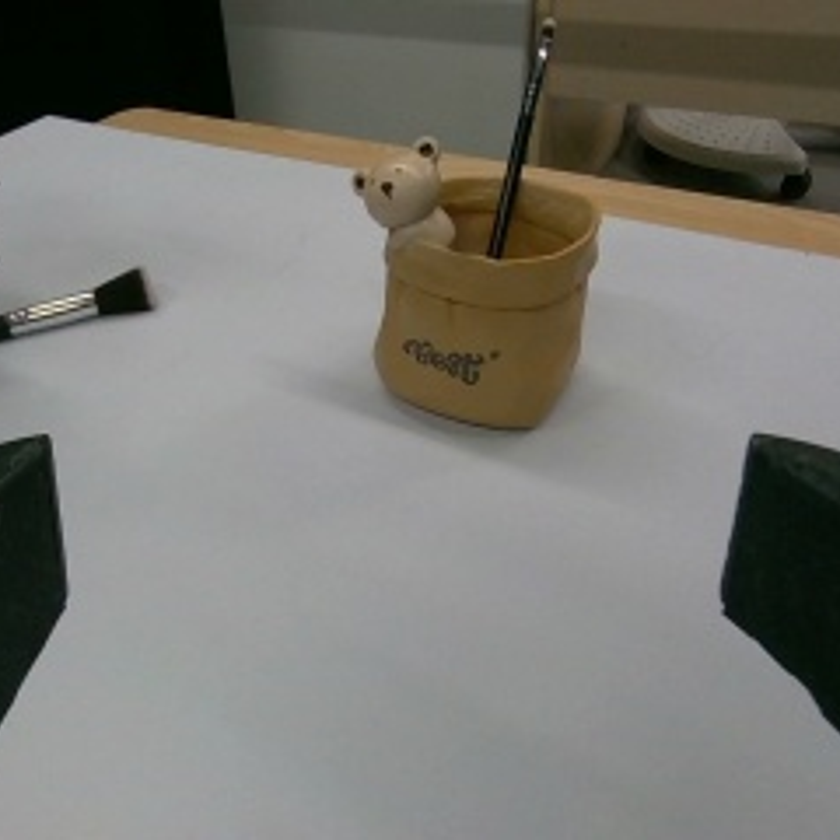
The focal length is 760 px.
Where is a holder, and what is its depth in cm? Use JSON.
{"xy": [484, 323], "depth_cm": 26.9}
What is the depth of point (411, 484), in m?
0.284
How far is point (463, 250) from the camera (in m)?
0.318
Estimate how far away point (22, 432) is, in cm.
33.1
